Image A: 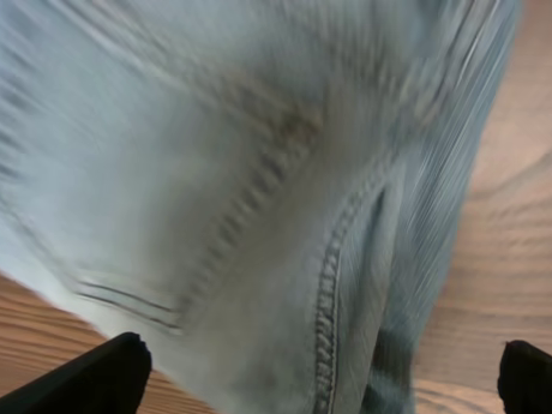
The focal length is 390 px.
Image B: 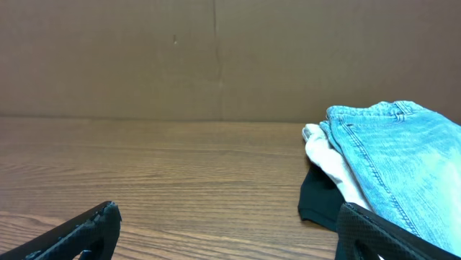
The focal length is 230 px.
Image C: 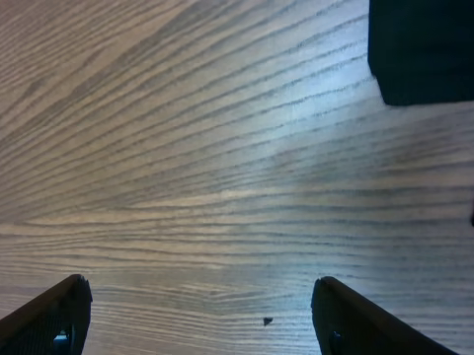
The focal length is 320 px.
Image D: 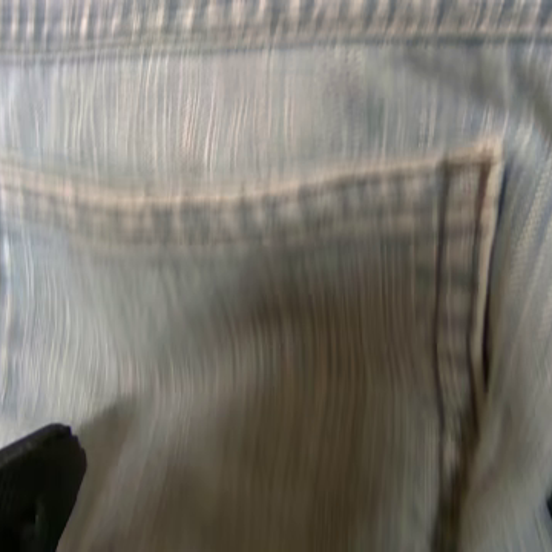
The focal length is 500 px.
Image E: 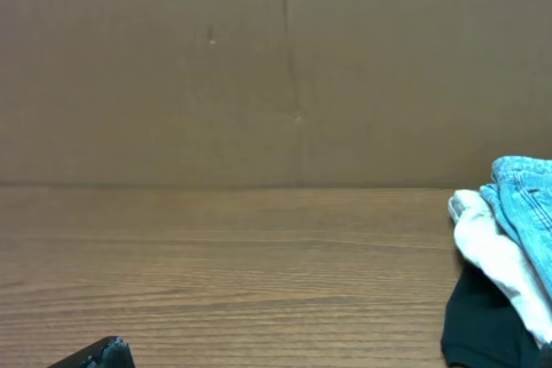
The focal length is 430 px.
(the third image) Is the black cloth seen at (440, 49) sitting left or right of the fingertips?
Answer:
Should be right.
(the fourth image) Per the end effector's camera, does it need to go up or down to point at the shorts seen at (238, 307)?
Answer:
Needs to go up.
